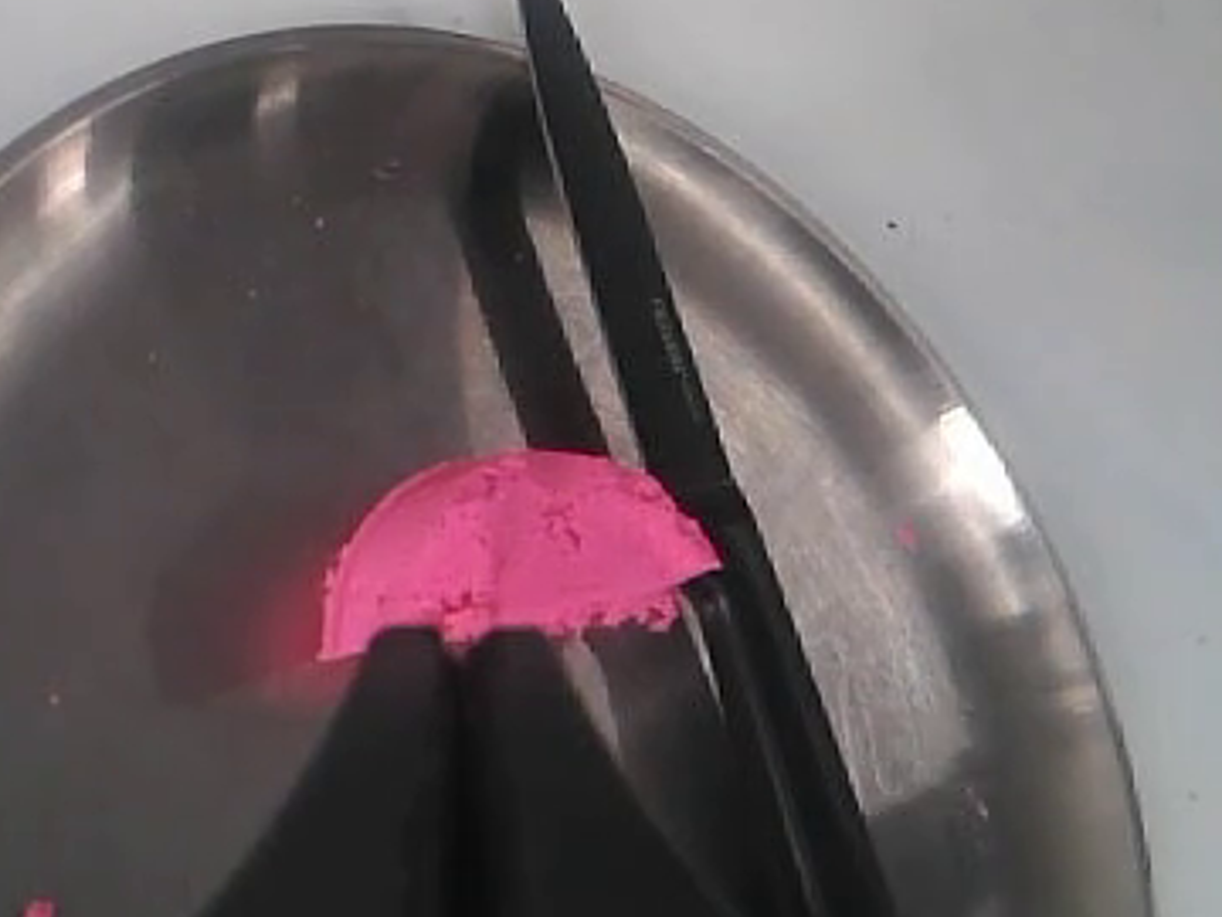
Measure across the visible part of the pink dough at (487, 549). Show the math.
Real size ≈ 6.0 cm
Edge pixels: (335, 564), (697, 529)
Size in pixels = √((697 − 335)² + (564 − 529)²) = 364 px
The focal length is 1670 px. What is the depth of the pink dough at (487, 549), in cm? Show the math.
Distance from the camera = focal length × real size ÷ size in pixels = 1670 × 6.0 ÷ 364 = 27.5 cm
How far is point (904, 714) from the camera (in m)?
0.32
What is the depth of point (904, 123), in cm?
40.5
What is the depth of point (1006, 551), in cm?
34.3
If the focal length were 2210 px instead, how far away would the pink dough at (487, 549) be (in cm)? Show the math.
Distance from the camera = focal length × real size ÷ size in pixels = 2210 × 6.0 ÷ 364 = 36.4 cm
